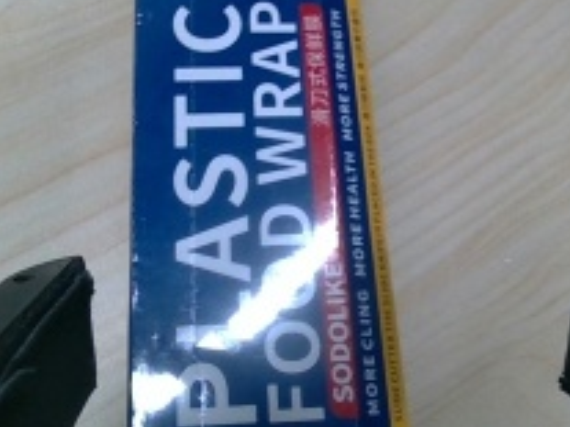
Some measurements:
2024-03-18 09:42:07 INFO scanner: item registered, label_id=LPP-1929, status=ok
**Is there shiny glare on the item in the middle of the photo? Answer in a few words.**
Yes, there is.

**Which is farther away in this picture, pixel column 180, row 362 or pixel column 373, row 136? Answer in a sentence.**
Between pixel column 373, row 136 and pixel column 180, row 362, the one that lies farther from the camera is pixel column 373, row 136.

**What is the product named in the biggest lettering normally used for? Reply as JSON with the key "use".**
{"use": "covering or wrapping food to keep it fresh"}

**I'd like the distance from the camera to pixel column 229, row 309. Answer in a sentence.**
The camera's distance to pixel column 229, row 309 comes out to 105 millimeters.

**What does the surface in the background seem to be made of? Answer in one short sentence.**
It seems to be made of light-coloured wood or a wood-look material.

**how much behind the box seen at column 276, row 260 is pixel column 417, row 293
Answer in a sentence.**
Measured from the camera, pixel column 417, row 293 sits behind the box seen at column 276, row 260 by 62 millimeters.

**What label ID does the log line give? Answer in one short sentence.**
The label ID is LPP-1929.

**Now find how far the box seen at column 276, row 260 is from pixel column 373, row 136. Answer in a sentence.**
The straight-line distance between pixel column 373, row 136 and the box seen at column 276, row 260 is 35 millimeters.

